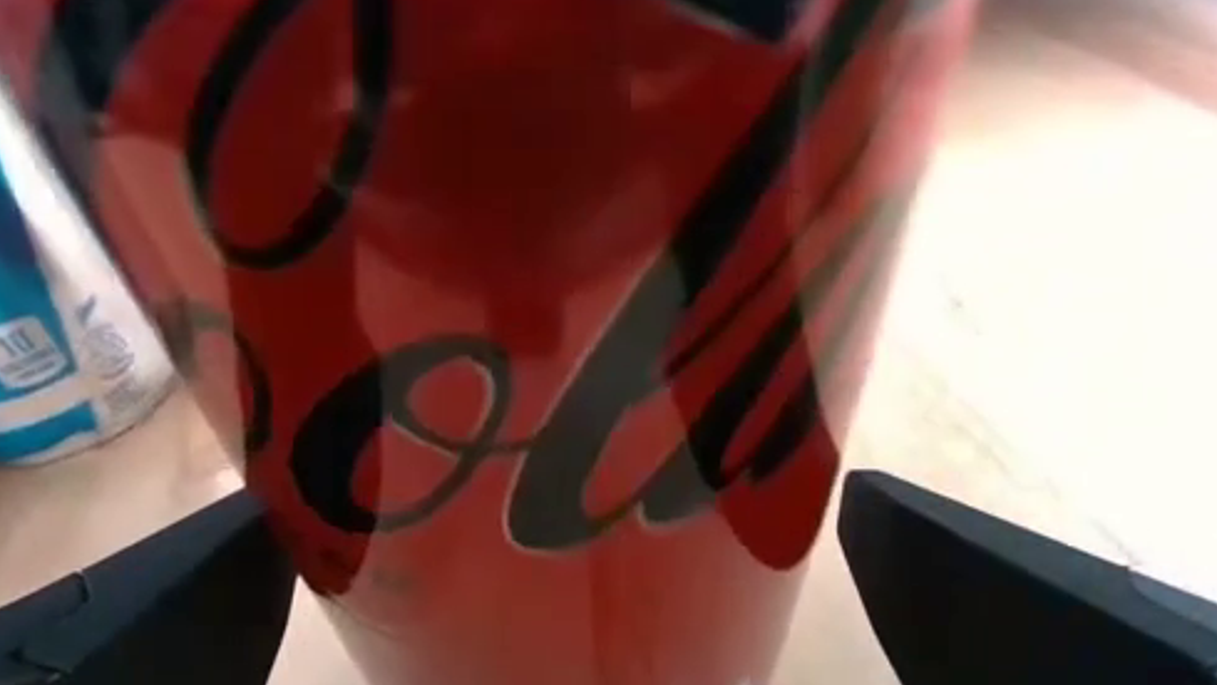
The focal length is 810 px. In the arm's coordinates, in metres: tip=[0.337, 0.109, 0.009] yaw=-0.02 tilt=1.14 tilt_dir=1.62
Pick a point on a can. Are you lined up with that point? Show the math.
Can: at (537, 336)
Where the gripper would land, going straight down: (594, 588)
Offset right in the image: about -0.002 m
Offset up in the image: about -0.023 m (as if seen from straight overhead; perspective puts the point's pixel above the landing spot)
Image right, in the arm's axes = (cos(yaw), sin(yaw)) = (cos(-0.02), sin(-0.02)) = (1.000, -0.020)
Image up, in the arm's axes = (-sin(yaw), cos(yaw)) = (0.020, 1.000)
Move = offset right * image right + offset up * image up = -0.002 * (1.000, -0.020) + (-0.023) * (0.020, 1.000) = (-0.002, -0.023) m
New position = tip + move = (0.337, 0.109) + (-0.002, -0.023) = (0.335, 0.086) m
Distance to move = sqrt((-0.002)^2 + (-0.023)^2) = 0.023 m
Lined up (within 0.02 m)? 0.023 >= 0.02, so no
